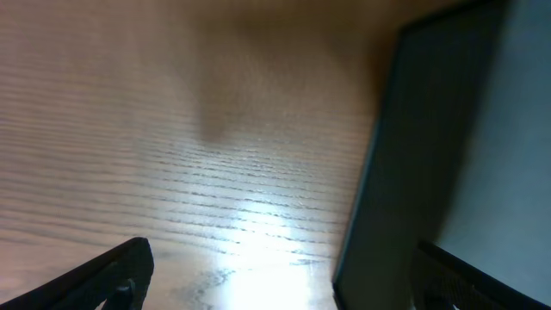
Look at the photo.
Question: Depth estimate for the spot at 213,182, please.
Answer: 0.180 meters

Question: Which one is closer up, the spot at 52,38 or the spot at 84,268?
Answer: The spot at 84,268

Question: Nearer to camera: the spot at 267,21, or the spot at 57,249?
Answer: The spot at 267,21

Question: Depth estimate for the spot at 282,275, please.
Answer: 0.201 meters

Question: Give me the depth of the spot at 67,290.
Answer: 0.062 meters

